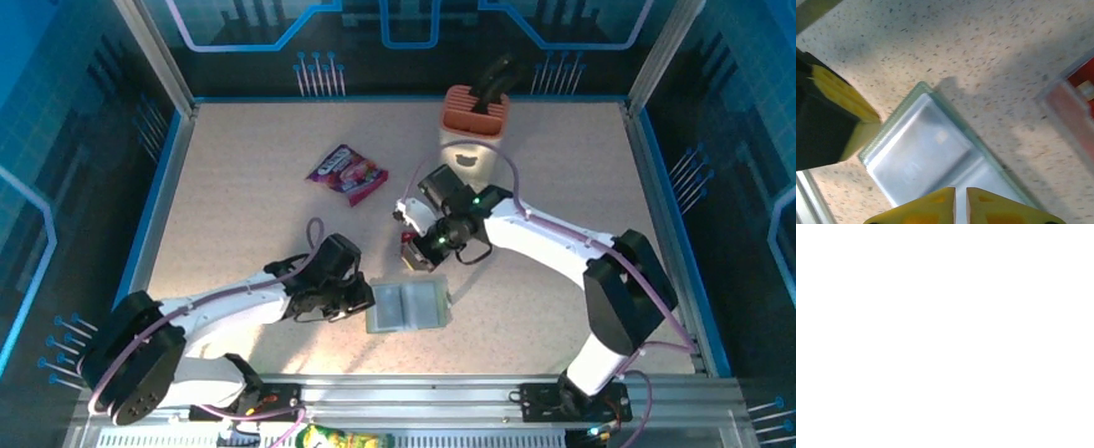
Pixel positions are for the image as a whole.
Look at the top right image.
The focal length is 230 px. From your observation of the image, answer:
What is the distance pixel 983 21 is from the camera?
185mm

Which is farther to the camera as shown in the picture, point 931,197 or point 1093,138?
point 1093,138

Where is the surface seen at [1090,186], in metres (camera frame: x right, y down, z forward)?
(0.101, 0.052, 0.152)

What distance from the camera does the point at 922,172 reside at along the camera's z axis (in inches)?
7.73

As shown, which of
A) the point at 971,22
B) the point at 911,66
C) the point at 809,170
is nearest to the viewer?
the point at 971,22

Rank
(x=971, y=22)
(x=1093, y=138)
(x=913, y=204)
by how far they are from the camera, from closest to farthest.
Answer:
(x=913, y=204) → (x=1093, y=138) → (x=971, y=22)

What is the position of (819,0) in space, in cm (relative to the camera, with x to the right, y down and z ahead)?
(-5.8, -5.1, 10.8)

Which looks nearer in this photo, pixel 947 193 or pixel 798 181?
pixel 947 193

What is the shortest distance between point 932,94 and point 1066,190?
0.13m

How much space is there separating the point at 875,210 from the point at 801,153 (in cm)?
11.3

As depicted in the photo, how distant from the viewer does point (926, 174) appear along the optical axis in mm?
195

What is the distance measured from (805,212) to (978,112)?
236 millimetres

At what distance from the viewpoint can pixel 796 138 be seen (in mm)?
137

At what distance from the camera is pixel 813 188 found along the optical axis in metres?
0.27

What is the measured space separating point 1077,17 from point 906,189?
192mm

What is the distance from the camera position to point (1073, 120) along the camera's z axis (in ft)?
0.47

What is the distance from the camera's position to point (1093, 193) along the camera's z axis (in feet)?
0.50

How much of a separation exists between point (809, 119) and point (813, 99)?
0.041 feet

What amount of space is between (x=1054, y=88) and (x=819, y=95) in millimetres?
153

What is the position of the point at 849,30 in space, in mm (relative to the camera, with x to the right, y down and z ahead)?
(-99, -85, 243)

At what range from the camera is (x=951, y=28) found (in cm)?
19.6

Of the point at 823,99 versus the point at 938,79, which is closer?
the point at 823,99

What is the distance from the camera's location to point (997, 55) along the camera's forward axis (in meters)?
0.18
